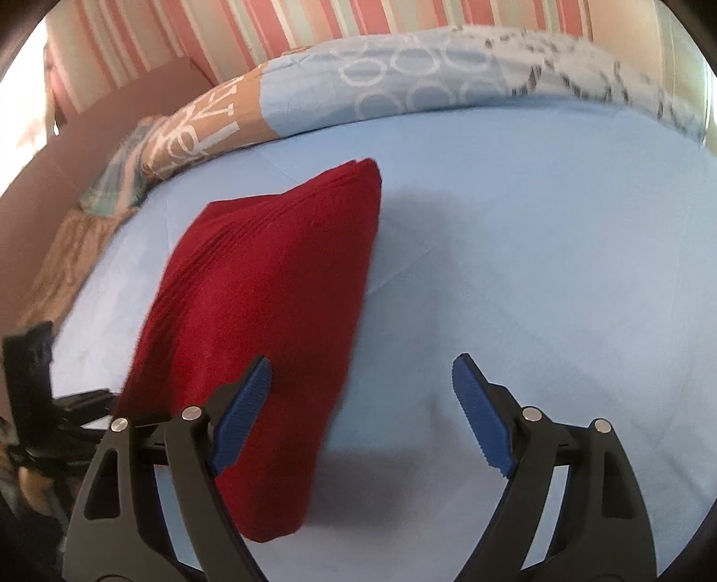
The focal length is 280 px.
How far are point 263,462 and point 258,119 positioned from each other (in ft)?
2.02

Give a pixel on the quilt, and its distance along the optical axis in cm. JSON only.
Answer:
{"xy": [418, 78], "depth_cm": 38.9}

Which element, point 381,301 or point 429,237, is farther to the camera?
point 429,237

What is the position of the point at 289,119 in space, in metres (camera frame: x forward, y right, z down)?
(0.491, -0.146, -0.349)

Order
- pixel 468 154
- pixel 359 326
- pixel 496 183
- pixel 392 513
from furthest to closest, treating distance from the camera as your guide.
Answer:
pixel 468 154
pixel 496 183
pixel 359 326
pixel 392 513

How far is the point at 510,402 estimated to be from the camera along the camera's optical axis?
7.6 cm

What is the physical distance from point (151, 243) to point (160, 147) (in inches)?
16.52

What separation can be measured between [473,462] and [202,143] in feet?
2.61

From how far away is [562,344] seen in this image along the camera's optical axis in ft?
0.48

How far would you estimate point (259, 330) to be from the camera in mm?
145

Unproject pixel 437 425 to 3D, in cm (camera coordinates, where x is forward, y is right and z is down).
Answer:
(14.4, 4.7, 8.2)

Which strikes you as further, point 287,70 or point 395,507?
point 287,70

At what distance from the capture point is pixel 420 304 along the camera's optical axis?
19.8 centimetres

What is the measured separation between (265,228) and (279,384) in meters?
0.11

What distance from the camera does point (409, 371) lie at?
0.17 metres

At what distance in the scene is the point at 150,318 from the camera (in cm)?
17.1

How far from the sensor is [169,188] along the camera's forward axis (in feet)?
2.07

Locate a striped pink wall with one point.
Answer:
[268,32]

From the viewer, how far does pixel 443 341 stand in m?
0.18
